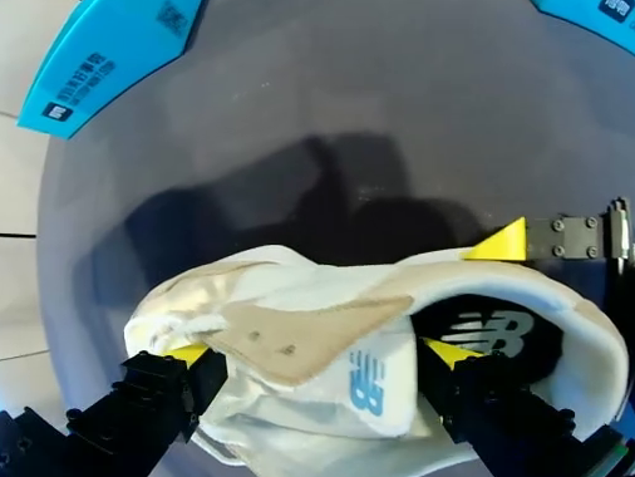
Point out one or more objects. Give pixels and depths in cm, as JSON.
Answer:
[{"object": "white tongue", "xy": [336, 373], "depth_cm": 9.0}]

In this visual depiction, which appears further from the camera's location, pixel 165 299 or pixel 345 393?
pixel 165 299

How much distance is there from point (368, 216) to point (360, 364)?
10.0 centimetres

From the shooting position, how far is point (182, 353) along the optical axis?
0.086 m

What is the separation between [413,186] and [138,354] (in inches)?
6.69

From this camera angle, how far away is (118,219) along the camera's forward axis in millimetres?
240

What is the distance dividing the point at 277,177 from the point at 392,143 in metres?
0.083

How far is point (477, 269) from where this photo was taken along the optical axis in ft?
0.261

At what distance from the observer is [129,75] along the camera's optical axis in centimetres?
23.3

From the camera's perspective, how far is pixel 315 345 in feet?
0.228

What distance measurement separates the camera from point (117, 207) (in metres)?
0.242

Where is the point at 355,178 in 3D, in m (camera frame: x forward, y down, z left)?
(0.170, -0.039, -0.025)

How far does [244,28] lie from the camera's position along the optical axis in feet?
0.672

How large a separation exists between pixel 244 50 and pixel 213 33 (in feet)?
0.234

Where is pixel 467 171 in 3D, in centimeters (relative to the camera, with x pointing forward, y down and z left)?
(14.9, -4.4, -9.7)

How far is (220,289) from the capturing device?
5.29 inches

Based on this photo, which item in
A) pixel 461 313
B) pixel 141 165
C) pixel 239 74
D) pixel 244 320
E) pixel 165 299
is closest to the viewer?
pixel 244 320

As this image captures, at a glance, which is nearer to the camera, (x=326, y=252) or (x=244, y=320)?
(x=244, y=320)
